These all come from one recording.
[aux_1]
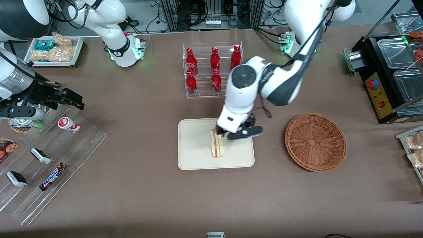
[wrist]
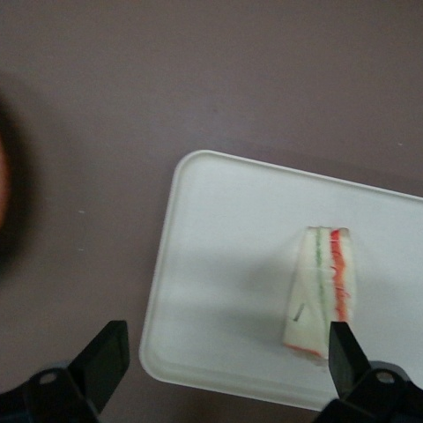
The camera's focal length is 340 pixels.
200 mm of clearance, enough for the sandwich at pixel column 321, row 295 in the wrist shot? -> yes
